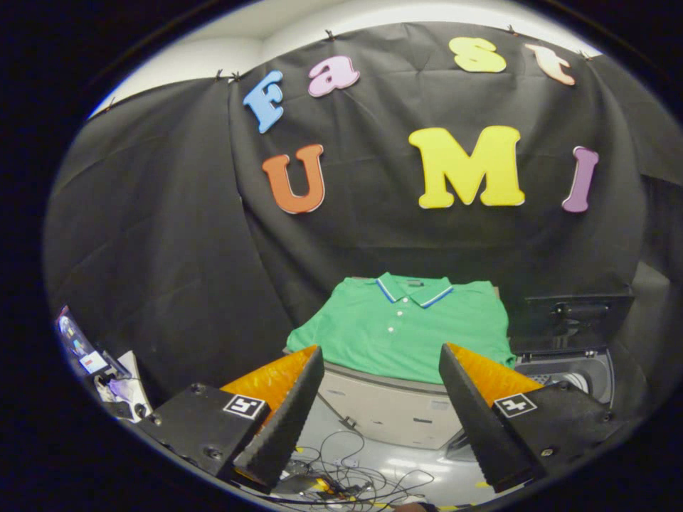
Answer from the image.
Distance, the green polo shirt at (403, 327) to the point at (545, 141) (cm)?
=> 79.8 cm
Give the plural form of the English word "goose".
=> The plural of "goose" is "geese".
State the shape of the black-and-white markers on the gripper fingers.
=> Roughly square
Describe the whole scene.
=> A green polo shirt lies spread out in front of a black curtain decorated with colorful letters. Two gripper fingers with orange and black parts reach in from the bottom, and a tangle of cables lies on the floor below.
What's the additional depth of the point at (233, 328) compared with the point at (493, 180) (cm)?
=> 41.2 cm
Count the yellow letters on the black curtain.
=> There are two yellow letters on the curtain.
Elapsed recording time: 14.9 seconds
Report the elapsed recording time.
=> The elapsed recording time is 14.9 seconds.
